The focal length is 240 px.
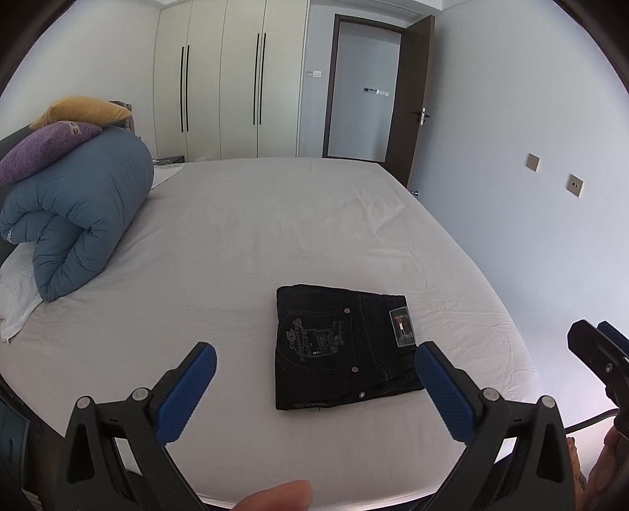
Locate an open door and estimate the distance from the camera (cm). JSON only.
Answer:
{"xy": [411, 98], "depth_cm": 166.6}

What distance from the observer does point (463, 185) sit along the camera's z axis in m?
1.433

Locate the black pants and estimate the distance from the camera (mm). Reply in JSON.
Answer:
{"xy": [342, 346], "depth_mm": 418}

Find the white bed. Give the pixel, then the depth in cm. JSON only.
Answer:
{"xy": [256, 236], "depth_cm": 69.8}

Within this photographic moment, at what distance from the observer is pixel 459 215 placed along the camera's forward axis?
153.2cm

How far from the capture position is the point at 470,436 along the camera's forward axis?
0.055 meters

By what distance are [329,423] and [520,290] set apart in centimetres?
136.5

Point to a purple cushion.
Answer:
(43, 149)

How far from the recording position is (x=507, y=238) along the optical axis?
109.4 centimetres

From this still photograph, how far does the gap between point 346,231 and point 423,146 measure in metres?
1.704

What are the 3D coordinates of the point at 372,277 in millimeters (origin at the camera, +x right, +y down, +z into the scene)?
(147, 17, 589)

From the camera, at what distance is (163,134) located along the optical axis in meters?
1.831

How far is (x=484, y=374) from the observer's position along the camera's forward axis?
1.220 feet

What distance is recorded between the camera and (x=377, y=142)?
2.867m

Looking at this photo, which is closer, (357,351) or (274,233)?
(357,351)

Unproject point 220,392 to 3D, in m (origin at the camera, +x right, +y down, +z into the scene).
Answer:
(-0.155, 0.202, 0.345)

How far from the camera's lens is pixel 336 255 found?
25.49 inches

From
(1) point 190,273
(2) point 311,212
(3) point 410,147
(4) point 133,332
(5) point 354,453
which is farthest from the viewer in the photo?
(3) point 410,147

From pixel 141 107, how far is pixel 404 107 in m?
2.626

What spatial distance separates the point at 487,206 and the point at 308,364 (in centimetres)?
153.0

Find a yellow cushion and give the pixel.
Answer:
(79,110)

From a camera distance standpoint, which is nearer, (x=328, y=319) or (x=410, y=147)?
(x=328, y=319)

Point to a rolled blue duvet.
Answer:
[75, 228]
